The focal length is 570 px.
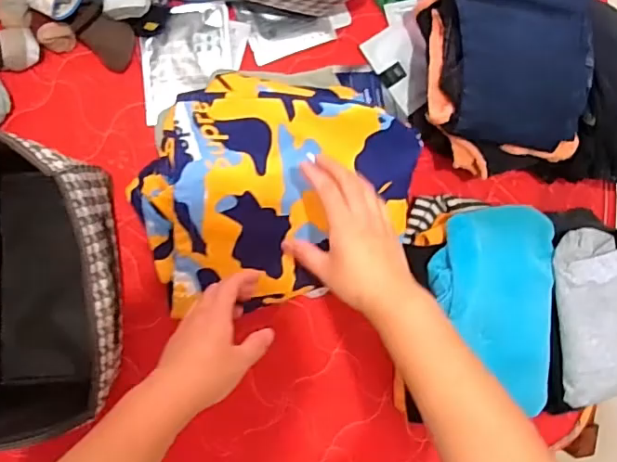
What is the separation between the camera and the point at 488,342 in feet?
2.306

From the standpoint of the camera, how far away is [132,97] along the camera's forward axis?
73.1 cm

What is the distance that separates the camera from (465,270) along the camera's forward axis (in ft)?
2.360

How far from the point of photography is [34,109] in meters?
0.703

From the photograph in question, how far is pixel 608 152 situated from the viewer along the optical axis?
2.376 ft

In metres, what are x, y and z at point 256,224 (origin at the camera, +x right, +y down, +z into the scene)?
(-0.056, -0.008, 0.620)

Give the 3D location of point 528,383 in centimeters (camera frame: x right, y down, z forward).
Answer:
(30.8, 20.2, 73.1)

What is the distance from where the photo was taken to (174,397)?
0.412 metres

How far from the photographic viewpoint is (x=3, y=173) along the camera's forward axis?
0.692 m

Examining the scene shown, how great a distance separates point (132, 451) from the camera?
388 millimetres

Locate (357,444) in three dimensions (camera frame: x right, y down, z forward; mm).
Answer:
(77, 322, 824)

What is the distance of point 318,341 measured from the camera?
0.808 meters
